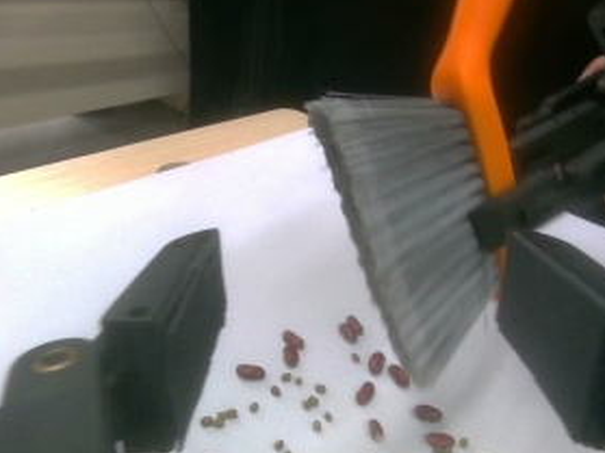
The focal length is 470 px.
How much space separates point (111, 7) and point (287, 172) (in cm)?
123.5

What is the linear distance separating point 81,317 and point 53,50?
1336mm

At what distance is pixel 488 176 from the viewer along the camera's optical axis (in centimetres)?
21.0

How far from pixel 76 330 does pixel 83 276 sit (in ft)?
0.16

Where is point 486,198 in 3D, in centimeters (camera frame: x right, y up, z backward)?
(8.3, 1.3, -20.9)

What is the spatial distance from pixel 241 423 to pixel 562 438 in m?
0.18

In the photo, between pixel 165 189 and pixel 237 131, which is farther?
pixel 237 131

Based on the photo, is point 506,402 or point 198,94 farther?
point 198,94

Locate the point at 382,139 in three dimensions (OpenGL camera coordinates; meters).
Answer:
(0.030, 0.033, -0.178)

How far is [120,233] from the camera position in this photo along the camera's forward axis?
361mm

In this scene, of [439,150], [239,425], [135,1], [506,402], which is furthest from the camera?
[135,1]

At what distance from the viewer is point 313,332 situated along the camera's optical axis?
0.30 metres

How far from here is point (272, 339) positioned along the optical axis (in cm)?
29.3

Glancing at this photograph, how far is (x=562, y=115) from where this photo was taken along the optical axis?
0.754ft

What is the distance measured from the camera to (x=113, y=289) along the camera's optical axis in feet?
1.02

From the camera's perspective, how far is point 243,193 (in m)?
0.43

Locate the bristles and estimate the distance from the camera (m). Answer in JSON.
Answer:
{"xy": [406, 233], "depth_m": 0.182}

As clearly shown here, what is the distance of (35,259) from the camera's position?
32.4 centimetres
